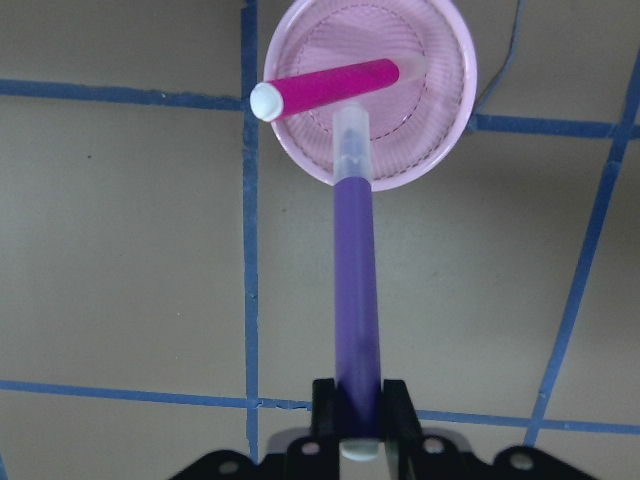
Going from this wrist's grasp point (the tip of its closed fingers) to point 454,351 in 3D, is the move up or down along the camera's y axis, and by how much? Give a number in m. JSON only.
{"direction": "down", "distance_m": 0.028}

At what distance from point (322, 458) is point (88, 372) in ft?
1.134

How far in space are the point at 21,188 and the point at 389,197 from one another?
25.9cm

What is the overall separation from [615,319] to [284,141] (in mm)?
293

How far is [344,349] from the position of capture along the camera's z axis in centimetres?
15.2

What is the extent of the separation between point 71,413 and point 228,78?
322 mm

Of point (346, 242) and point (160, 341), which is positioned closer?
point (346, 242)

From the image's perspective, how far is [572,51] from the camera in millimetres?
278

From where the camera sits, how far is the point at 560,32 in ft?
0.899

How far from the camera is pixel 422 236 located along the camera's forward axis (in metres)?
0.328

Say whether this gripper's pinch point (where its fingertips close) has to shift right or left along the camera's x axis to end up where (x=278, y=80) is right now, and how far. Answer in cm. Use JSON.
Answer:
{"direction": "left", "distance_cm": 3.0}

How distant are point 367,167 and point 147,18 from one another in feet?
0.620

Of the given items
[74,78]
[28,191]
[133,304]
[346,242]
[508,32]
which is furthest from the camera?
[133,304]

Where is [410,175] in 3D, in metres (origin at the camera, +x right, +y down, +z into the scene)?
(0.040, -0.030, 0.212)

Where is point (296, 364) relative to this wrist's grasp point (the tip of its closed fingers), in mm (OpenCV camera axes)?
(-34, 42, 215)

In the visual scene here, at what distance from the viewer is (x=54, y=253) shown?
13.60 inches

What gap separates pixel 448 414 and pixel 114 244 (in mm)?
299

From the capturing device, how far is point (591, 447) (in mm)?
396

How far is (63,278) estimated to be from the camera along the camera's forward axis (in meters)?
0.353

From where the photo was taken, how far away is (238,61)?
0.944ft

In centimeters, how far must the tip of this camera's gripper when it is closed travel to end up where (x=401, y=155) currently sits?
12.6

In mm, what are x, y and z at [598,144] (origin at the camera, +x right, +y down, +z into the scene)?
(178, -63, 298)

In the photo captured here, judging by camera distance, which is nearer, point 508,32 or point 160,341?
point 508,32

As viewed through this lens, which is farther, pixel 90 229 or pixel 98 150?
pixel 90 229

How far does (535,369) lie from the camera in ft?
1.204

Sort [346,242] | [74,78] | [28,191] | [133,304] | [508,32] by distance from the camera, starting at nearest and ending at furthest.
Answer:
1. [346,242]
2. [508,32]
3. [74,78]
4. [28,191]
5. [133,304]

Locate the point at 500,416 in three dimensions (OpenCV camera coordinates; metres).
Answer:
(0.148, 0.146, 0.387)
